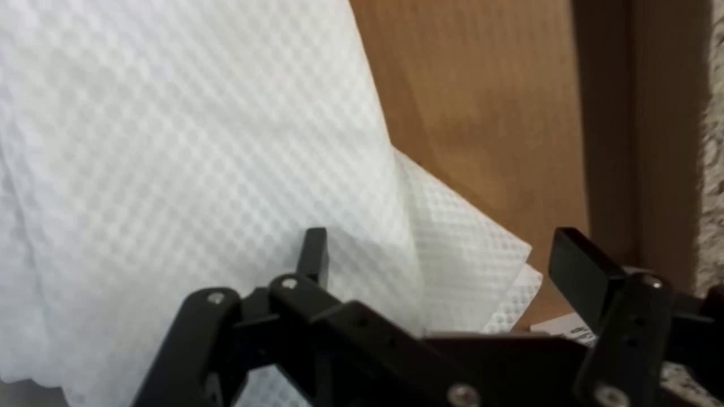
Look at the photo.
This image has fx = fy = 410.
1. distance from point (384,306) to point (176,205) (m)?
0.091 metres
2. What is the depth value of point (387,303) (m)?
0.175 metres
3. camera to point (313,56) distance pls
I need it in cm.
15.4 centimetres
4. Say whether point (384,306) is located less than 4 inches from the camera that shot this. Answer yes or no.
No
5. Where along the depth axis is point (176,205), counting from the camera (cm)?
14.7 centimetres
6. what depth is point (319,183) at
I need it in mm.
160 millimetres
